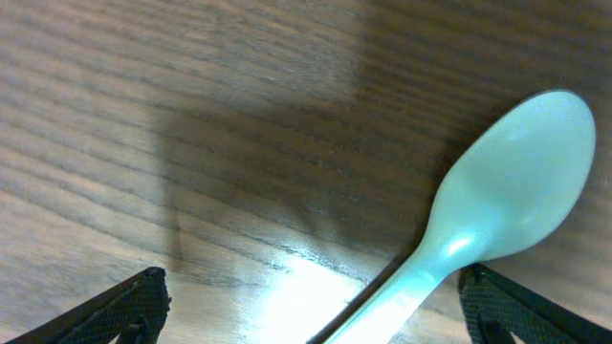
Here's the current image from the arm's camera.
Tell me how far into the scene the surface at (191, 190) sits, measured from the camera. About 10 cm from the camera.
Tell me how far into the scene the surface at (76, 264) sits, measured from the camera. About 11 cm from the camera.
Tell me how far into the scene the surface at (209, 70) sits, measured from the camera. About 9 cm from the camera.
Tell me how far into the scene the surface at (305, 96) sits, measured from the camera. About 9 cm from the camera.
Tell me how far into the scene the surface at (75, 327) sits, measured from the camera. About 6 cm from the camera.
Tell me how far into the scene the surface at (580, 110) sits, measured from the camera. About 8 cm from the camera.
